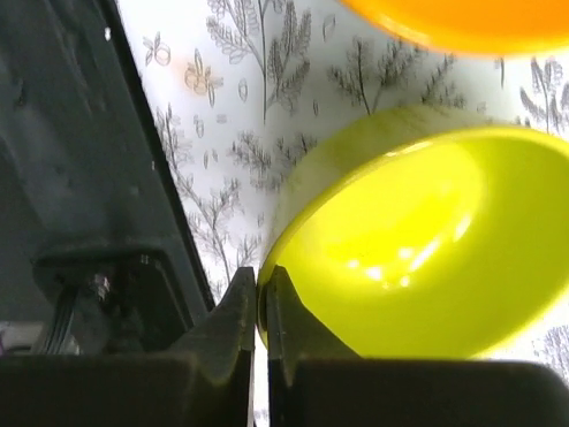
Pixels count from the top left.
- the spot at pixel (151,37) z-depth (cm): 15.3
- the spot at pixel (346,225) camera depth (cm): 17.8
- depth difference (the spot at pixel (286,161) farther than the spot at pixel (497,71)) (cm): 2.4
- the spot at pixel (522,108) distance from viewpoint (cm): 16.7
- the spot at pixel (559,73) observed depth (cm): 15.9
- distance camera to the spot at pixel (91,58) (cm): 16.0
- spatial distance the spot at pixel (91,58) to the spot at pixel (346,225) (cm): 11.3
